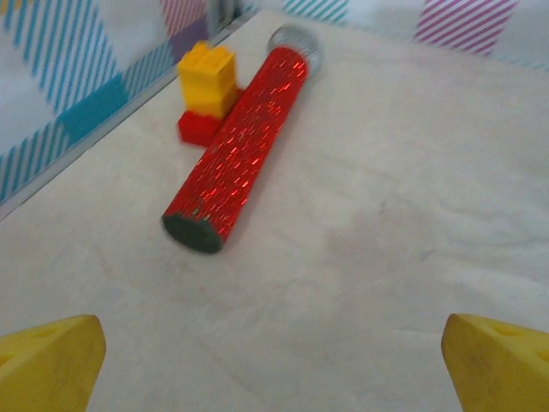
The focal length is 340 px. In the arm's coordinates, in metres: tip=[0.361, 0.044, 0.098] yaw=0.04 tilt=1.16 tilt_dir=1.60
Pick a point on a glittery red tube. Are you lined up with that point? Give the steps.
Glittery red tube: pixel (239, 149)
Going straight down, the gripper lands at: (266, 398)
Error right in the image ≈ -0.018 m
Error up in the image ≈ 0.134 m
Image right, in the arm's axes = (cos(yaw), sin(yaw)) = (cos(0.04), sin(0.04)) = (0.999, 0.040)
Image up, in the arm's axes = (-sin(yaw), cos(yaw)) = (-0.040, 0.999)
Move = error right × image right + error up × image up = -0.018 × (0.999, 0.040) + 0.134 × (-0.040, 0.999) = (-0.023, 0.133) m
Goal = tip + move = (0.361, 0.044) + (-0.023, 0.133) = (0.338, 0.177) m
Length of the move = √((-0.023)² + 0.133²) = 0.135 m
Lined up (within 0.02 m)? 0.135 ≥ 0.02, so no
